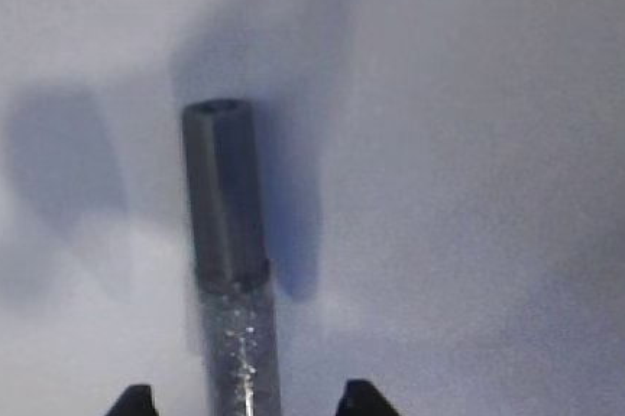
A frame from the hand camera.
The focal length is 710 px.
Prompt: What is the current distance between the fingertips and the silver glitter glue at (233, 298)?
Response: 0.7 inches away.

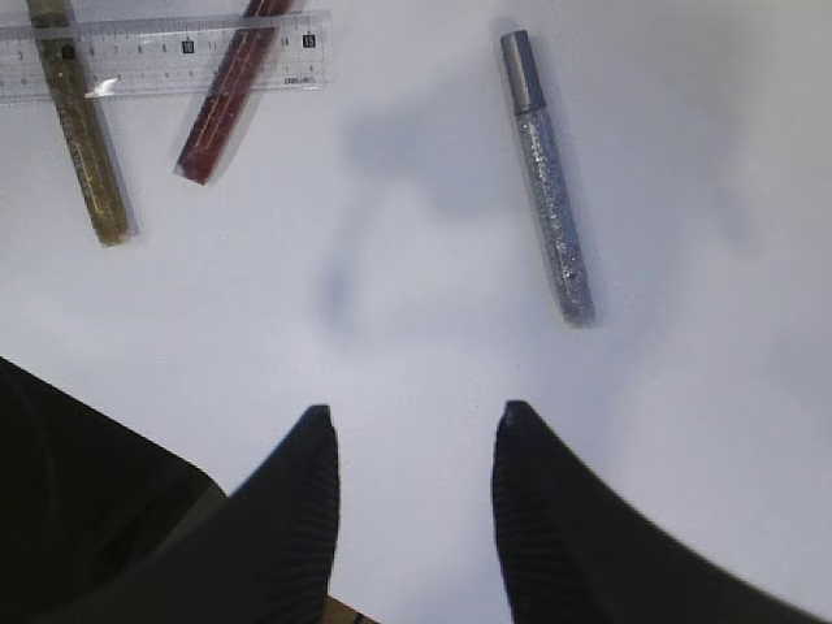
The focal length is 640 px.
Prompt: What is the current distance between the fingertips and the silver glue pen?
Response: 7.0 inches away.

